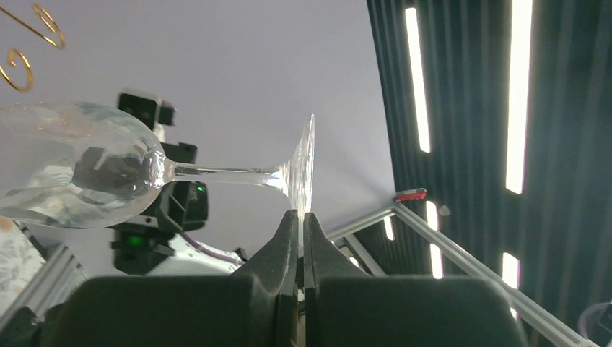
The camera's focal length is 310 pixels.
Operator: Assess if pixel (374, 134) is at a larger distance from the camera than pixel (395, 257). Return a boolean.
Robot: false
Operator: Depth of pixel (516, 234) from the viewer in m?
Robot: 2.25 metres
Operator: Determine whether pixel (208, 15) is positioned farther from the camera than pixel (455, 129). Return a boolean.
Robot: false
Operator: I'd like to know the distance between pixel (516, 234) and pixel (374, 134). Measure in m.
Robot: 1.96 metres
Operator: How far back from the lens is pixel (477, 184) in m?
Robot: 2.51 metres
Operator: Find the depth of pixel (29, 246). Measure in m.
Robot: 0.67 metres
Operator: For the log: distance between pixel (455, 129) and pixel (208, 15) in m?
Robot: 2.45 metres
